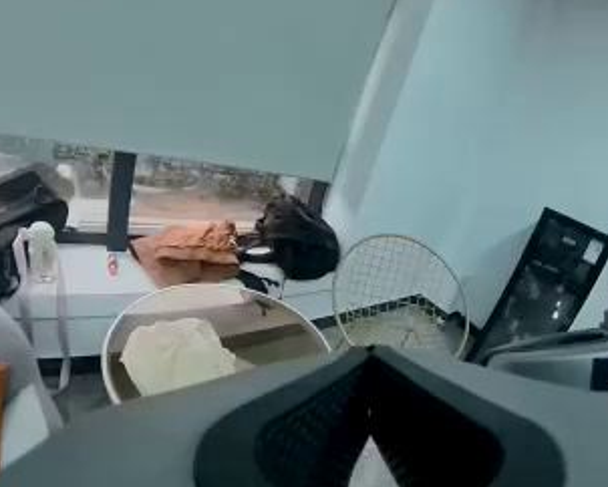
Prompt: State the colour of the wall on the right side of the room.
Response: The wall looks pale blue-green.

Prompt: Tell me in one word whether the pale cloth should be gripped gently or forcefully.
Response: Gently

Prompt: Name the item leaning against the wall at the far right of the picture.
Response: A black computer case-like box

Prompt: If you measured straight from the basket at (121, 339) to point (409, 133) with a ruler, what would you get?
Response: About 136 cm, straight-line.

